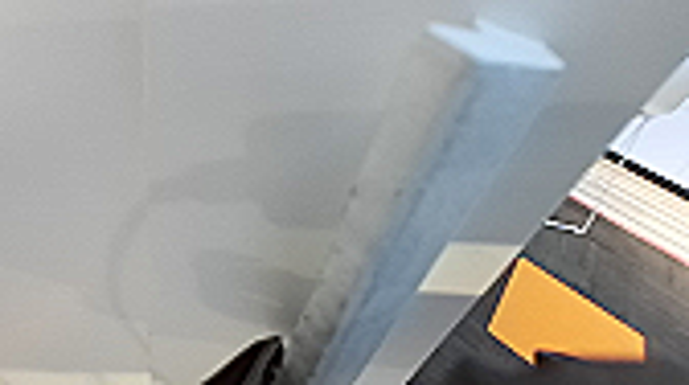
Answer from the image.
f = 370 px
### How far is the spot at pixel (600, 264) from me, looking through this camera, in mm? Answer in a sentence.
The spot at pixel (600, 264) sits 2118 mm from the camera.

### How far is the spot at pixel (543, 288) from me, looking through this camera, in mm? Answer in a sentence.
The spot at pixel (543, 288) sits 1775 mm from the camera.

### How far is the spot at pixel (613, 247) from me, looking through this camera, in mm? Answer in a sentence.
The spot at pixel (613, 247) sits 2311 mm from the camera.

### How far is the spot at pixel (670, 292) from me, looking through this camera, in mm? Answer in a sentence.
The spot at pixel (670, 292) sits 2139 mm from the camera.

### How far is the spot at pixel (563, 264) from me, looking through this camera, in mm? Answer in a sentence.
The spot at pixel (563, 264) sits 1989 mm from the camera.

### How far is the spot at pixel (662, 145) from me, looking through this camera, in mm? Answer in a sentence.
The spot at pixel (662, 145) sits 3133 mm from the camera.

